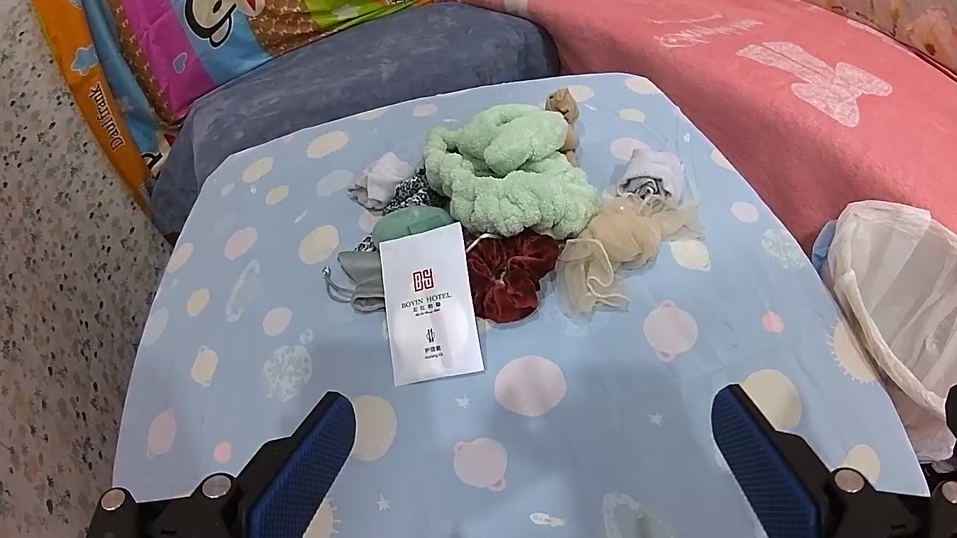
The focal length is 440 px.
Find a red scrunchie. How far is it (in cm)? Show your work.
Pixel: (506, 267)
Opposite edges: (510, 237), (522, 318)
Span in the image = √((522 − 510)² + (318 − 237)²) = 82 px
Actual span ≈ 6.2 cm
Depth = focal length × actual span ÷ span in the image = 440 × 6.2 ÷ 82 = 33.3 cm
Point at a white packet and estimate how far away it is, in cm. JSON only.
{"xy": [431, 326], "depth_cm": 30.4}
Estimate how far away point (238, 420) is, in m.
0.27
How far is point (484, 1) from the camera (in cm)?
86.8
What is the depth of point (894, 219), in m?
0.35
